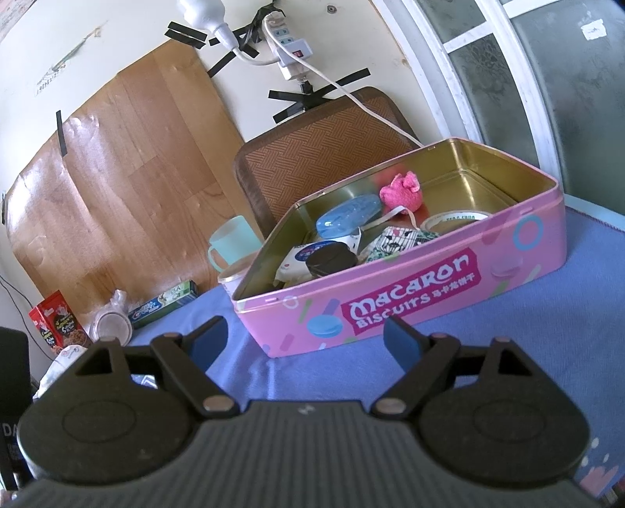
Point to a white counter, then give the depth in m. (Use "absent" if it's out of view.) absent
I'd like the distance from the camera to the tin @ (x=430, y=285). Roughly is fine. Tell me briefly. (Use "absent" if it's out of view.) The distance between the lens and the tin @ (x=430, y=285) is 0.20 m.
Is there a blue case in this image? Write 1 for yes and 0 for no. 1
